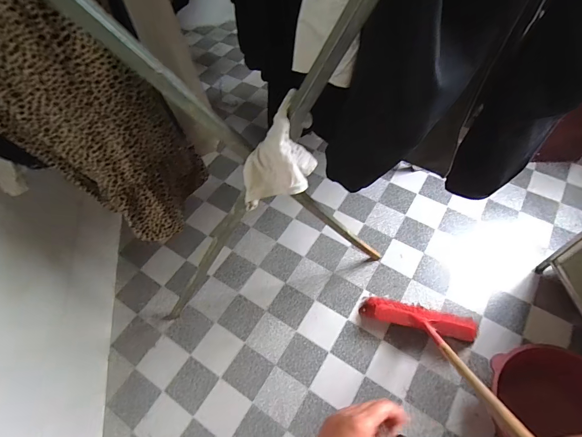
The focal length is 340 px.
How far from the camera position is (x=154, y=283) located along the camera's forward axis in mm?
1411

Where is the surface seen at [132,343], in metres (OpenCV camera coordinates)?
(-0.601, 0.473, 1.289)

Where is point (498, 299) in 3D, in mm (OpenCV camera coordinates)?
(780, 304, 1275)

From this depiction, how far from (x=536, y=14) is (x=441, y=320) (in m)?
0.921

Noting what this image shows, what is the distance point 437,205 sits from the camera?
1.551 meters

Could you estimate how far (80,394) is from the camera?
1000 mm

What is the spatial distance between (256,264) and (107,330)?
2.022ft

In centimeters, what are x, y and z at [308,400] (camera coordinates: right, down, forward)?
(6.1, 61.7, 115.2)

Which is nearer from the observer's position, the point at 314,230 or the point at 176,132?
the point at 176,132

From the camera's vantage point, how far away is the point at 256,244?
1490mm

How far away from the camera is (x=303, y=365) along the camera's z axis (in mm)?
1212

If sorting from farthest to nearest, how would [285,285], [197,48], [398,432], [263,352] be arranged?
[197,48] > [285,285] > [263,352] > [398,432]

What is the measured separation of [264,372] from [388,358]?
446 millimetres

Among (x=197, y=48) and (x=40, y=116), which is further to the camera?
(x=197, y=48)

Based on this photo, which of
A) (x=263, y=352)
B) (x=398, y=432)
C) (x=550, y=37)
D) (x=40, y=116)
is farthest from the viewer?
(x=263, y=352)

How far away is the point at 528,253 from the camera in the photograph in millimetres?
1427

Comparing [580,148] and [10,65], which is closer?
[10,65]

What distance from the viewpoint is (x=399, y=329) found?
4.098ft

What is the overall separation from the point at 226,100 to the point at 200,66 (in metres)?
0.463

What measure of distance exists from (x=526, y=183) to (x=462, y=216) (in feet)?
1.376

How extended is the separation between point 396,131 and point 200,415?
1.089 m

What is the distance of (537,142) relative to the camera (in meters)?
0.743

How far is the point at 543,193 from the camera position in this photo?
1.585m
